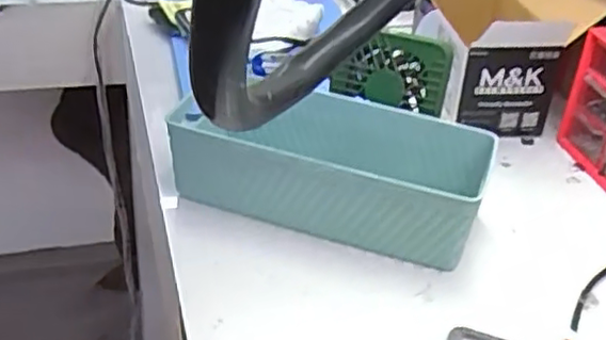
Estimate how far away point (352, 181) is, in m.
0.53
